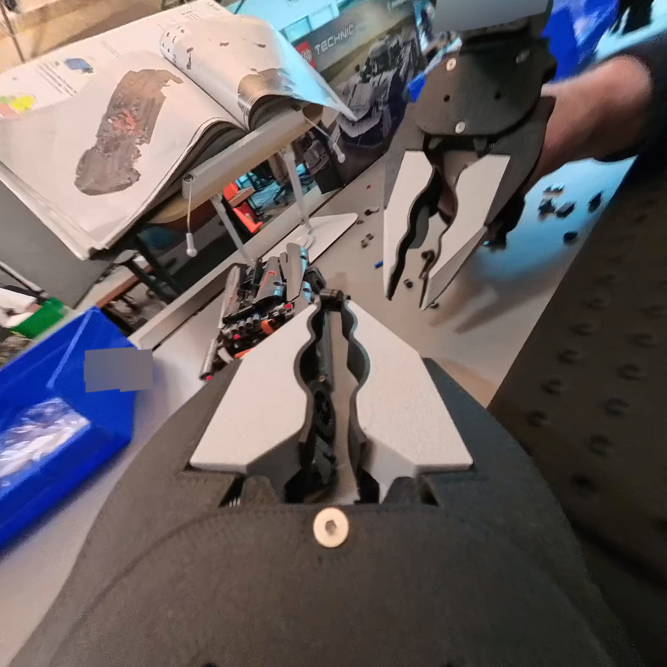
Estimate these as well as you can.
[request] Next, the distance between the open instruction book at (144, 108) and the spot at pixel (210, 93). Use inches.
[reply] That's roughly 3.5in.
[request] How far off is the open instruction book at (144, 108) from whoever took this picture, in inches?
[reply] I'd estimate 13.4in.
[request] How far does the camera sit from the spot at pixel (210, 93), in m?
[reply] The camera is 0.377m from the spot at pixel (210, 93).
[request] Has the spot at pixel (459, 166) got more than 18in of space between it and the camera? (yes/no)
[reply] No
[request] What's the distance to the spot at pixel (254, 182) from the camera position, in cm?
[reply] 478.5cm or so.
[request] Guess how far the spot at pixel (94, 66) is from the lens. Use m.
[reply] Its depth is about 0.391m.
